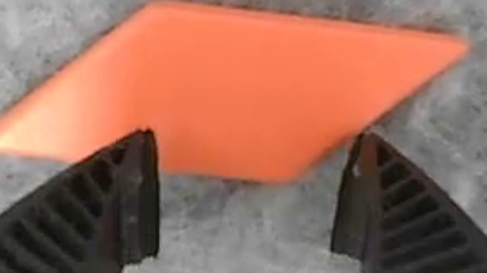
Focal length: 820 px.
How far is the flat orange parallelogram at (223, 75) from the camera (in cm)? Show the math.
Physical span ≈ 2.7 cm
Endpoints: (213, 175), (231, 8)
Span in the image = sqrt((231 - 213)^2 + (175 - 8)^2) = 168 px
Depth = focal length * physical span / span in the image = 820 * 2.7 / 168 = 13.2 cm
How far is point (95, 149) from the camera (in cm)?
12.7
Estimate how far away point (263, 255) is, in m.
0.137
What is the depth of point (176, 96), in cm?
12.5
